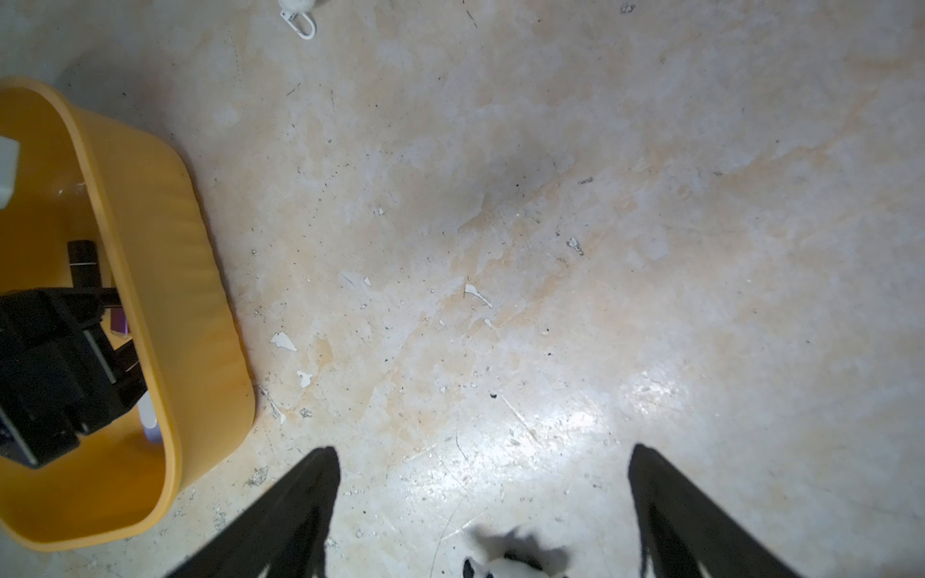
Along the tool's pointing axis, how far past the tip is the small cow toy at [510, 560], in cm? Answer: It's 4.6 cm.
The box at [200, 300] is on the left or the right of the end effector? Answer: My answer: left.
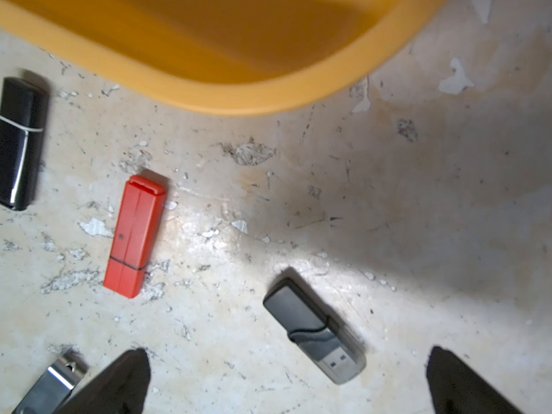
Along the tool's pointing axis, how far past the tip is the grey drive at [315, 330], in cm? Answer: It's 3.2 cm.
The grey drive at [315, 330] is on the left or the right of the end effector? Answer: My answer: right.
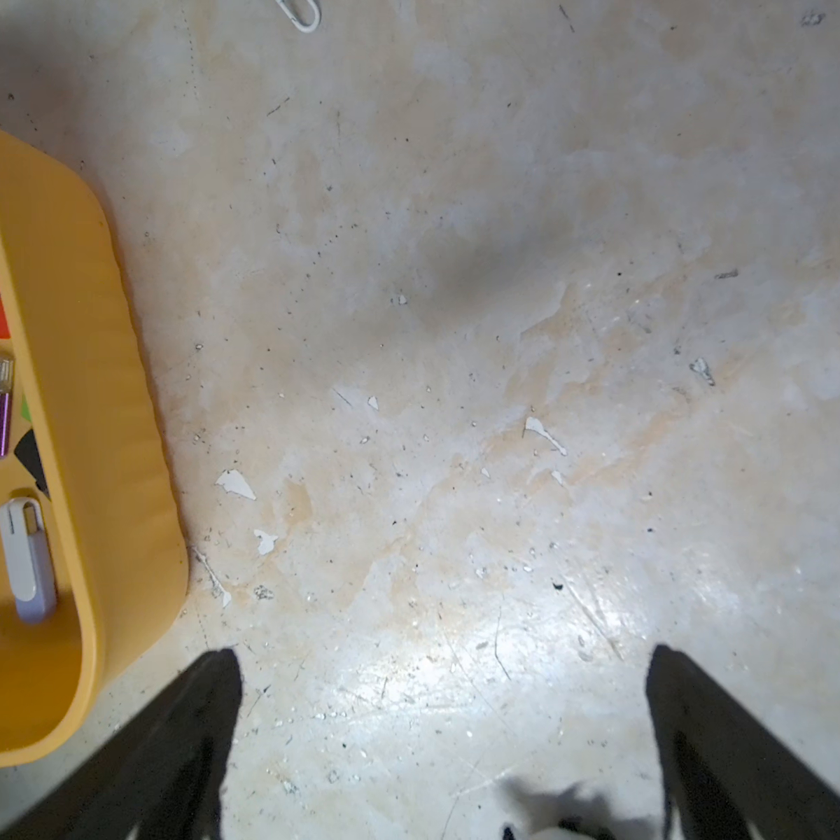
Along the tool's pointing axis, how far past the tip is the yellow box at [89, 435], in cm? Answer: It's 9.4 cm.
The yellow box at [89, 435] is on the left or the right of the end effector? Answer: My answer: left.
